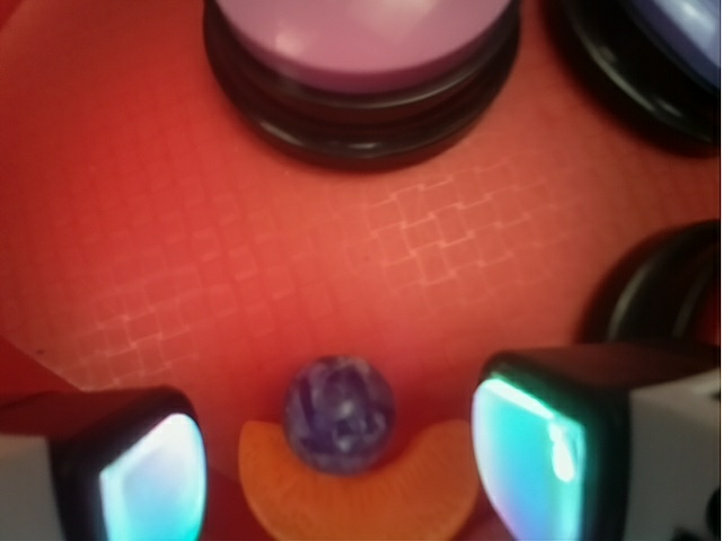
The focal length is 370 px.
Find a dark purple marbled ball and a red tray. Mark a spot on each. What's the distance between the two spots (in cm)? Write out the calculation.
Dark purple marbled ball: pixel (339, 413), depth ≈ 7.6 cm
Red tray: pixel (226, 259), depth ≈ 10.1 cm
Difference in the image plane ≈ 4.5 cm
Depth difference = 10.1 − 7.6 = 2.5 cm
Distance = √(difference in the image plane² + depth difference²) = √(4.5² + 2.5²) = 5.1 cm
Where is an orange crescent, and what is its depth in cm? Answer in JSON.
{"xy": [362, 503], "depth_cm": 8.2}
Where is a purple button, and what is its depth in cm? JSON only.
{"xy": [362, 68], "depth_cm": 7.3}
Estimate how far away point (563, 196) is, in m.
0.101
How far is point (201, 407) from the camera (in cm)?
9.7
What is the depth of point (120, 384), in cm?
9.8
